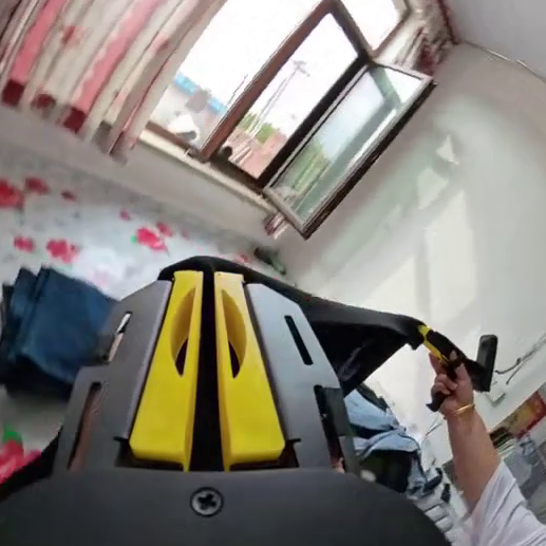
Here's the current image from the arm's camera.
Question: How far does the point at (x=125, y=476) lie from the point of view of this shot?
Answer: 4.7 centimeters

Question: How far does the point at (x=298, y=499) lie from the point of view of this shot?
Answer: 5.1 centimeters

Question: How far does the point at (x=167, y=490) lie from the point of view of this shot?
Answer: 4.7 centimeters

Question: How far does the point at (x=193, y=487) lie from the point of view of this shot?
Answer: 4.9 centimeters

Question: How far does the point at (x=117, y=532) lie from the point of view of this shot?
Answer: 3.8 centimeters

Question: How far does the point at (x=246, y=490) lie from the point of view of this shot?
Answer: 5.1 centimeters

